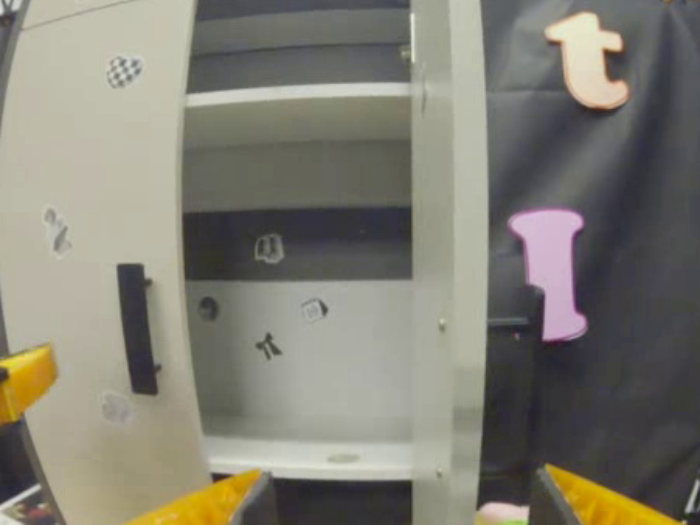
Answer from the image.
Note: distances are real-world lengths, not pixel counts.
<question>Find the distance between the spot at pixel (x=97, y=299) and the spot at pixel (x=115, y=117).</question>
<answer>17.8 cm</answer>
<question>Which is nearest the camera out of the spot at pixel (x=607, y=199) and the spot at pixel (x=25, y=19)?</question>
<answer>the spot at pixel (x=25, y=19)</answer>
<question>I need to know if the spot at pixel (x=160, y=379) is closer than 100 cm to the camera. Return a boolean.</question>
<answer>true</answer>
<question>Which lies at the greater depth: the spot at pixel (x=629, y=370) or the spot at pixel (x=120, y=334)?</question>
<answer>the spot at pixel (x=629, y=370)</answer>
